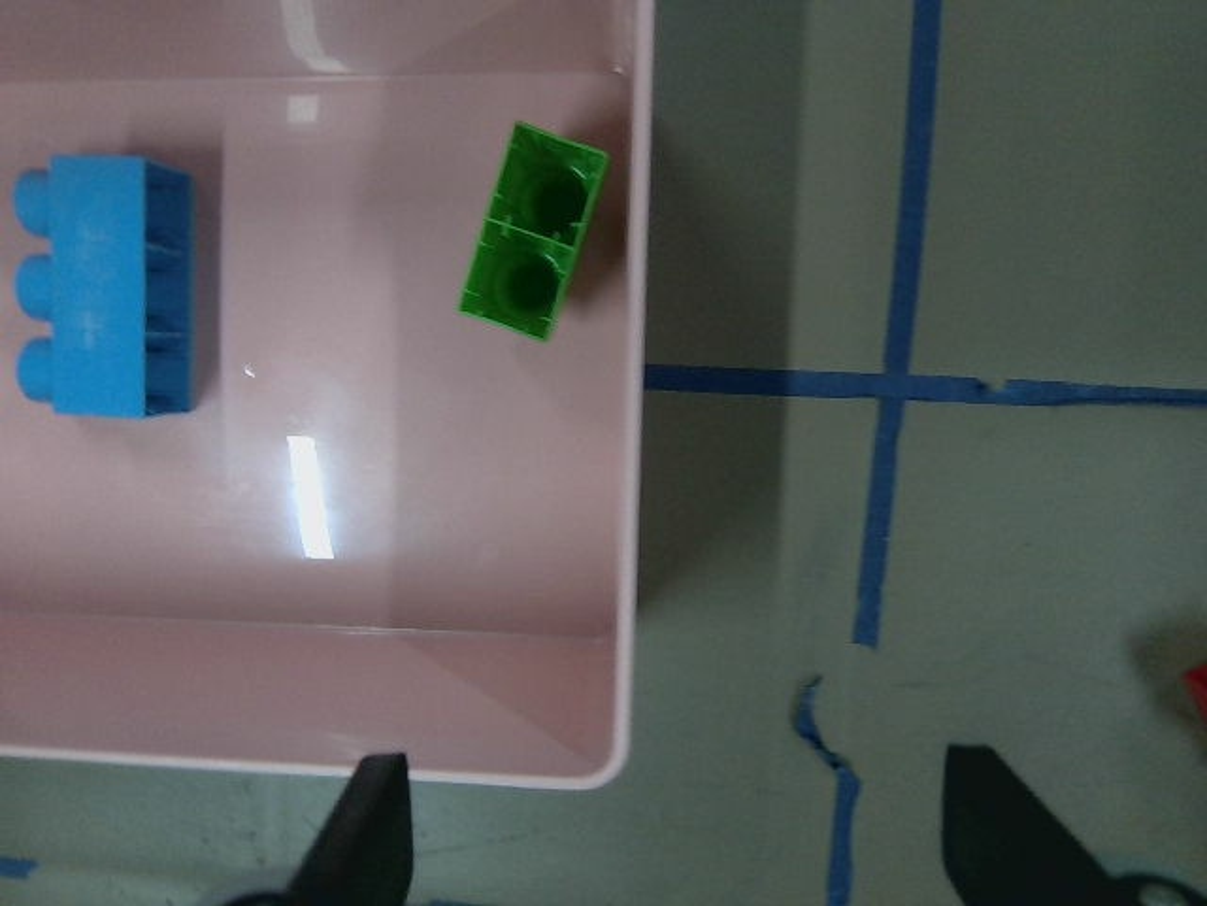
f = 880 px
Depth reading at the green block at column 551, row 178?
Approximately 0.312 m
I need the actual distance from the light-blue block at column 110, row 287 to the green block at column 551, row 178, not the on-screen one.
Approximately 0.165 m
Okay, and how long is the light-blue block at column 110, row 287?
Approximately 0.092 m
